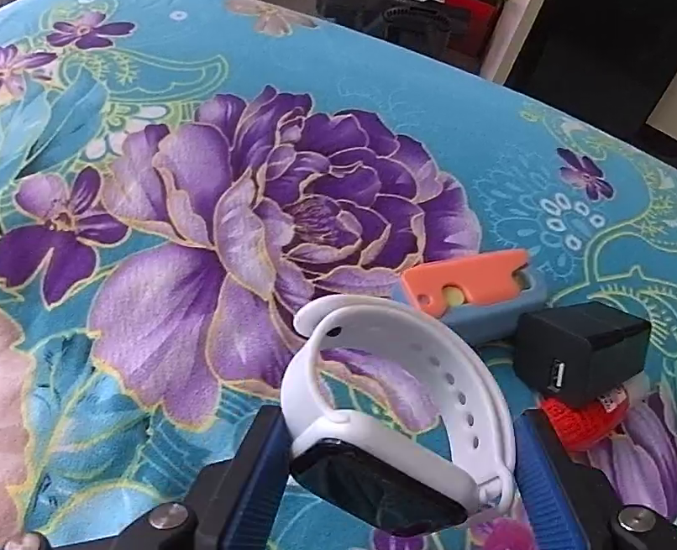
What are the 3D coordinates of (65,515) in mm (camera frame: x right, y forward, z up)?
(-93, 142, -78)

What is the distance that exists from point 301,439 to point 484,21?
4.569ft

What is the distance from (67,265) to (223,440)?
10.3cm

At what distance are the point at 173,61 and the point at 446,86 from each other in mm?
193

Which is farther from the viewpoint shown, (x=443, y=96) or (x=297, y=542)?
(x=443, y=96)

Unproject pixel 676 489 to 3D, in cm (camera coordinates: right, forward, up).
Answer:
(15.8, 19.1, -10.3)

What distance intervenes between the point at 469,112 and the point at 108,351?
0.270 m

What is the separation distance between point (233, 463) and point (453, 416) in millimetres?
63

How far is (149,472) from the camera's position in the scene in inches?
6.25

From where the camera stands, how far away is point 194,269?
21.5 centimetres

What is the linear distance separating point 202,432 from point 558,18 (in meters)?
1.216

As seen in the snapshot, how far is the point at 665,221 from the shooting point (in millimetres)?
306

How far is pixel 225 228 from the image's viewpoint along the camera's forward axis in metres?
0.232

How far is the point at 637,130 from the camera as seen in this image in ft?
3.755

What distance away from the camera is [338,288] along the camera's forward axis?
22.7 centimetres

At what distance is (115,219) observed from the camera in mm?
223

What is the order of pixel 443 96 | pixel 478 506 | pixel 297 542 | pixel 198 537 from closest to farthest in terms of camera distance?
pixel 198 537 → pixel 478 506 → pixel 297 542 → pixel 443 96

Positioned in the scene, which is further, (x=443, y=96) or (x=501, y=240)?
(x=443, y=96)

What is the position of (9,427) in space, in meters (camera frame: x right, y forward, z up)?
(-0.121, 0.154, -0.054)

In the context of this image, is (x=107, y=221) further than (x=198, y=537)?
Yes

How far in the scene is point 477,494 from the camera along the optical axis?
105mm

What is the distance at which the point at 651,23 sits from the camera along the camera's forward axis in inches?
36.88

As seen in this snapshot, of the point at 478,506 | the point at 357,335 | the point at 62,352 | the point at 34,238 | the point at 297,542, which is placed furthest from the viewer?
the point at 34,238
